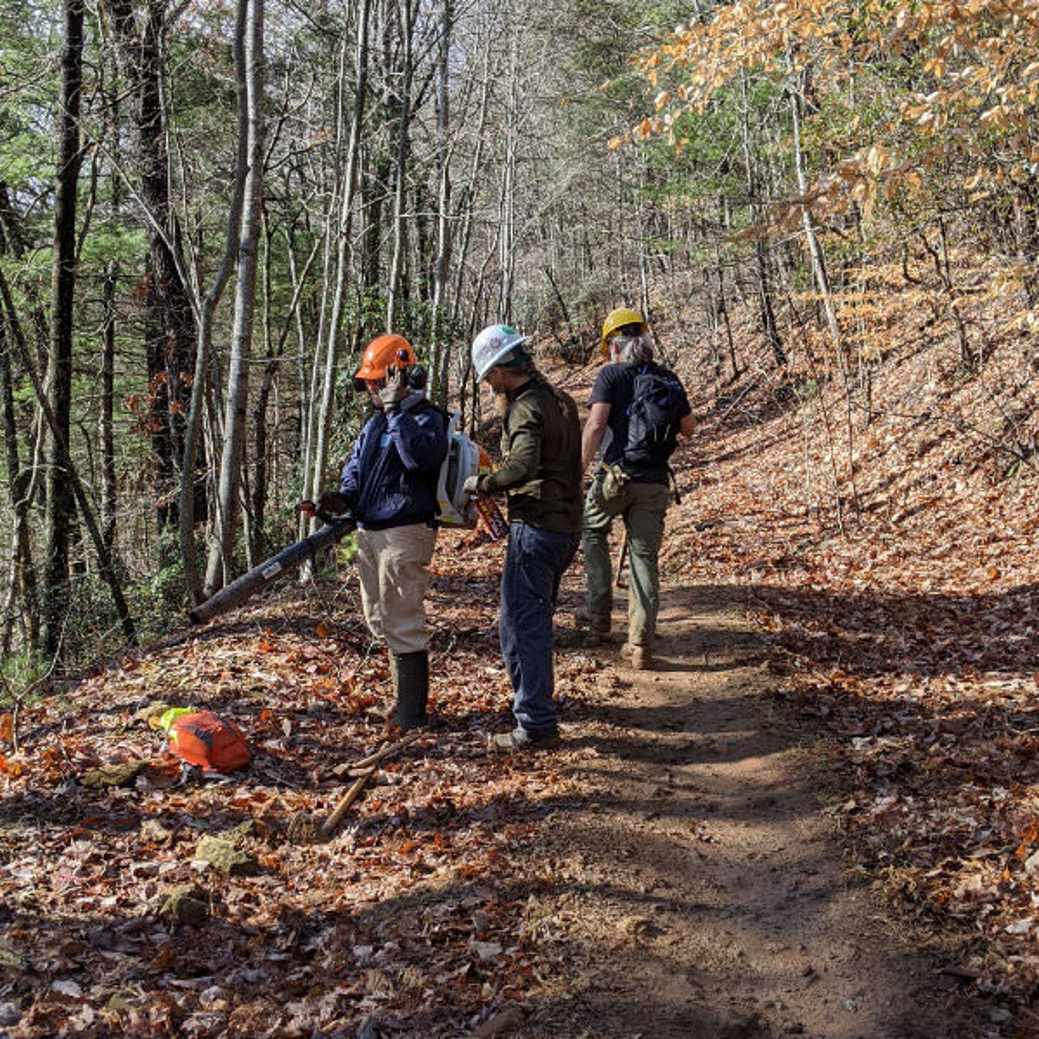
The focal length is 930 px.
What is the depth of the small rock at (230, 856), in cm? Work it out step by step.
Opposite edges: (197, 843), (256, 872)
Real span ≈ 33.3 cm
Apparent span = √((256 - 197)² + (872 - 843)²) = 66 px
Depth = focal length · real span / apparent span = 930 · 33.3 / 66 = 469.2 cm
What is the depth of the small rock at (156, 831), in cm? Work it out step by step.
Opposite edges: (139, 832), (171, 832)
Real span ≈ 17.2 cm
Apparent span = 171 - 139 = 32 px
Depth = focal length · real span / apparent span = 930 · 17.2 / 32 = 499.9 cm
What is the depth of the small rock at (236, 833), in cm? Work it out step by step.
Opposite edges: (221, 838), (253, 819)
Real span ≈ 19.9 cm
Apparent span = √((253 - 221)² + (838 - 819)²) = 37 px
Depth = focal length · real span / apparent span = 930 · 19.9 / 37 = 500.2 cm
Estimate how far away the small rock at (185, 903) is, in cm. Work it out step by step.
Opposite edges: (160, 906), (210, 906)
Real span ≈ 22.7 cm
Apparent span = 210 - 160 = 50 px
Depth = focal length · real span / apparent span = 930 · 22.7 / 50 = 422.2 cm
